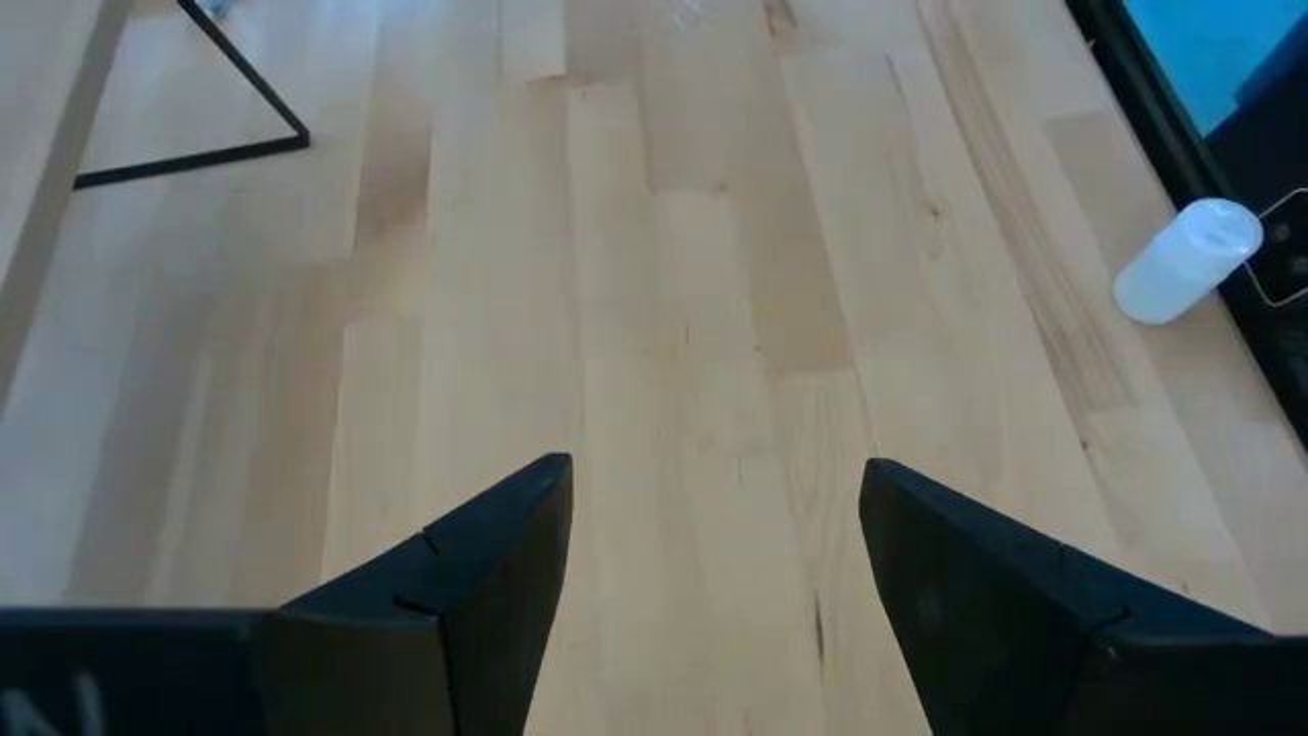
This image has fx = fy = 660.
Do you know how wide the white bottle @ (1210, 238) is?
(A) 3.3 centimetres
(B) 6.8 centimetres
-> (A) 3.3 centimetres
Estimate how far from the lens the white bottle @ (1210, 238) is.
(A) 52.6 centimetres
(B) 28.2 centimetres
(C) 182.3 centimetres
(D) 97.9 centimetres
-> (B) 28.2 centimetres
